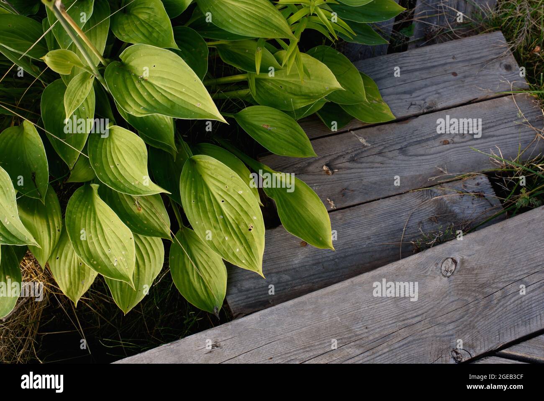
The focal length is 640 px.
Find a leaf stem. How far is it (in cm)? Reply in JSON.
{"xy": [242, 156], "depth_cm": 99.3}
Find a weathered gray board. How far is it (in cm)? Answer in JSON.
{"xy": [415, 151], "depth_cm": 103.6}
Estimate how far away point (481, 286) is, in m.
0.93
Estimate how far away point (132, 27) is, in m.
0.87
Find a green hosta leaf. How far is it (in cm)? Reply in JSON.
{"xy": [159, 85], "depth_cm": 82.5}
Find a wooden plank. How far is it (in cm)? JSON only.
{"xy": [362, 243], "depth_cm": 99.0}
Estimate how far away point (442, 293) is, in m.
0.92
